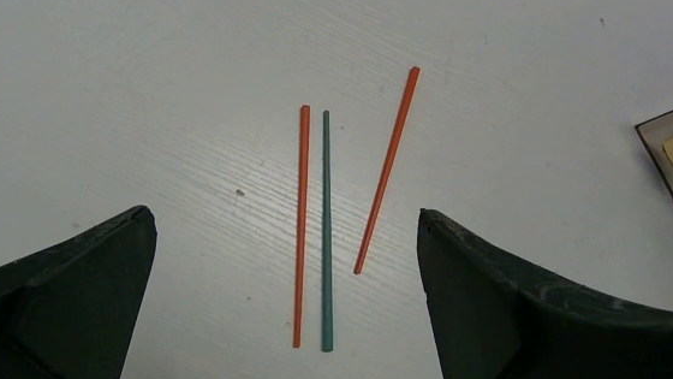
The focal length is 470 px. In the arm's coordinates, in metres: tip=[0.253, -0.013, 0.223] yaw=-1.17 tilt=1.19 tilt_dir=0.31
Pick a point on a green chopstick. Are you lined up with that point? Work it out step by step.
Green chopstick: at (327, 301)
Spot straight below the gripper: (232, 270)
Gap right in the picture ≈ 0.071 m
Gap up in the picture ≈ -0.022 m
Picture right, in the arm's axes = (cos(yaw), sin(yaw)) = (cos(-1.17), sin(-1.17)) = (0.390, -0.921)
Picture up, in the arm's axes = (-sin(yaw), cos(yaw)) = (0.921, 0.390)
Move = gap right × picture right + gap up × picture up = 0.071 × (0.390, -0.921) + (-0.022) × (0.921, 0.390) = (0.007, -0.074) m
New position = tip + move = (0.253, -0.013) + (0.007, -0.074) = (0.260, -0.087) m
Length of the move = √(0.007² + (-0.074)²) = 0.074 m
Lined up (within 0.02 m)? 0.074 ≥ 0.02, so no
